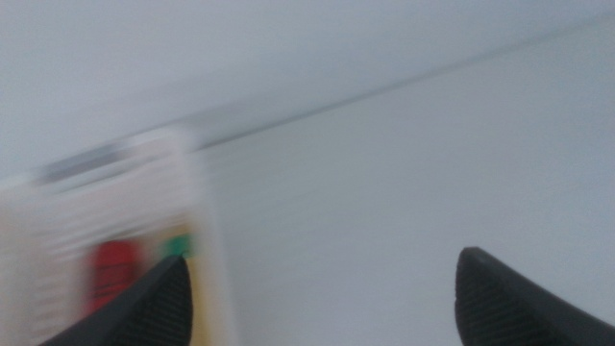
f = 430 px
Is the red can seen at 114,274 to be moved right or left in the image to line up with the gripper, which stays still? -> right
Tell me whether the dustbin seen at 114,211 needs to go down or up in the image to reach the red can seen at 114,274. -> down
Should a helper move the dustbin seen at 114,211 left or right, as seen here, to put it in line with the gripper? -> right
